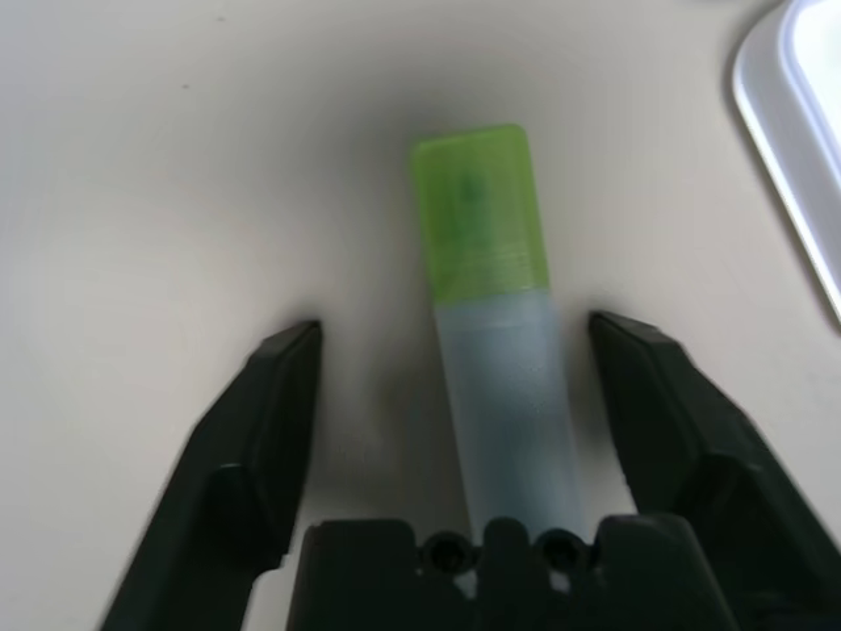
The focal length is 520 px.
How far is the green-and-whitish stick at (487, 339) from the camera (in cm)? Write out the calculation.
True span ≈ 2.6 cm
Endpoints: (440, 347), (559, 328)
Span in pixels = √((559 − 440)² + (347 − 328)²) = 121 px
Distance = focal length × true span / span in pixels = 520 × 2.6 / 121 = 11.2 cm
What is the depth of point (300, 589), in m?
0.061
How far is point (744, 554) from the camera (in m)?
0.075
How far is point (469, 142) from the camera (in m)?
0.107
